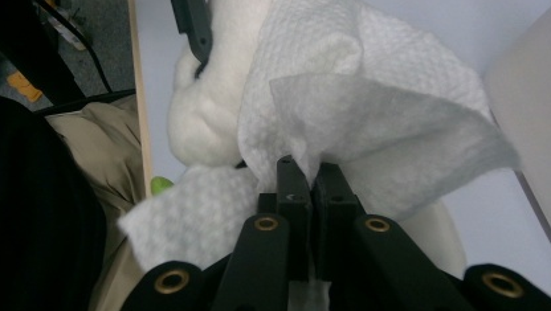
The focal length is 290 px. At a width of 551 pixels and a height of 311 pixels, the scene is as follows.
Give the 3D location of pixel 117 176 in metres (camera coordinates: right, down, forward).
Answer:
(-0.194, 0.026, 0.352)

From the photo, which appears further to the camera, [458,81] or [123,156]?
[123,156]

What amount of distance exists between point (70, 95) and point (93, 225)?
0.323m

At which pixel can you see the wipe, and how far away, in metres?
(339,82), 0.092 metres

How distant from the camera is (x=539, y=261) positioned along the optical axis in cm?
22.5

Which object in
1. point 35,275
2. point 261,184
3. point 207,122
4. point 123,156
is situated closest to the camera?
point 261,184

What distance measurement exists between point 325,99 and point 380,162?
0.119 ft

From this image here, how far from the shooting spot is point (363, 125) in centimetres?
9.8

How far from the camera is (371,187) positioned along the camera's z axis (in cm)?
11.5

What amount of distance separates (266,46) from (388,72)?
53 mm

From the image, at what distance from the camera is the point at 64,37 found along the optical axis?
3.640ft

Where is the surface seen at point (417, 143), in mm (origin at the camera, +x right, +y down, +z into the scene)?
(52, -4, 104)

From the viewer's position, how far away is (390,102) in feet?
0.304

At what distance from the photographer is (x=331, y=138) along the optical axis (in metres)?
0.101

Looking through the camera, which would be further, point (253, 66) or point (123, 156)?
point (123, 156)

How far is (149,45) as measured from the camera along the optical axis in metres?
0.294

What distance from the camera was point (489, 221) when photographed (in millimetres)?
236

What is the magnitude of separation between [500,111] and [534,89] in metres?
0.036
